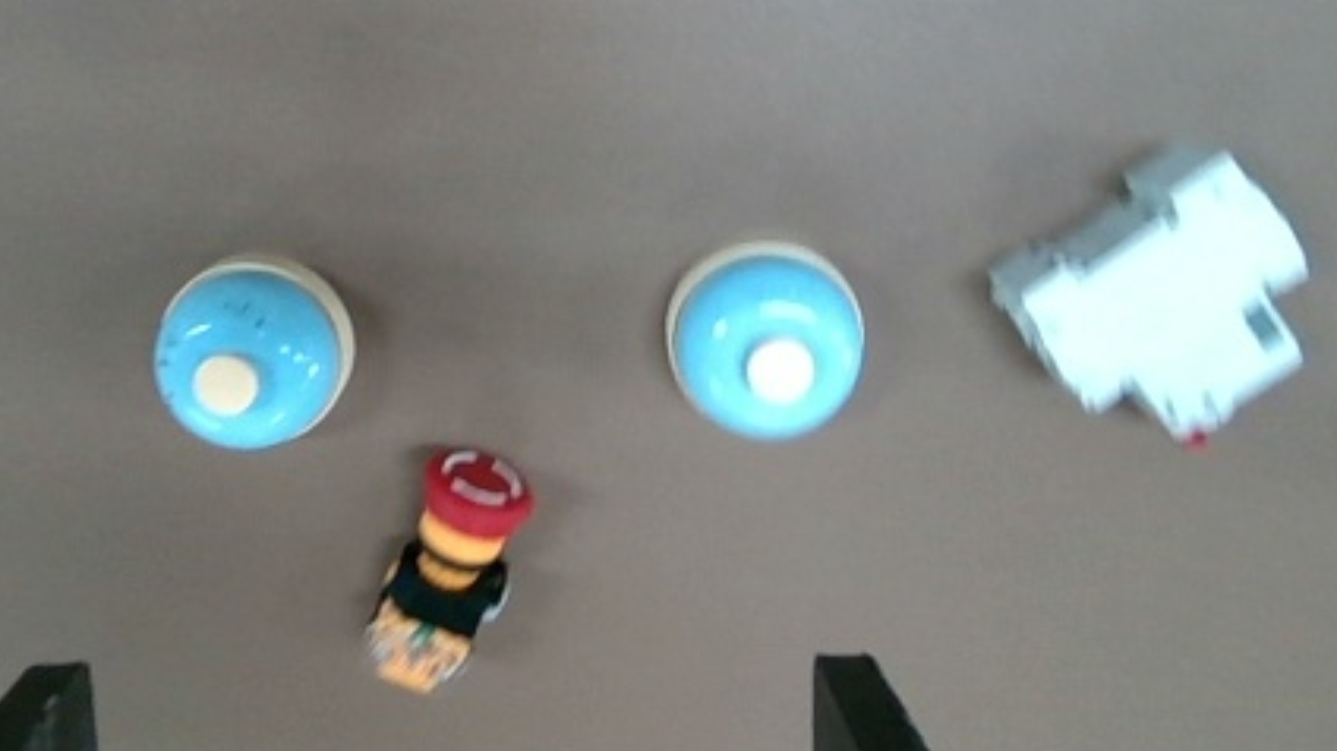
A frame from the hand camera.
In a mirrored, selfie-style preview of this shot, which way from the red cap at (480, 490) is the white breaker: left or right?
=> Left.
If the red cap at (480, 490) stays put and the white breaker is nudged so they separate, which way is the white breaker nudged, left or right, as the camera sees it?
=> Right.
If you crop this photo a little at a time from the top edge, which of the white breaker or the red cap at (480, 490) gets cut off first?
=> The white breaker.
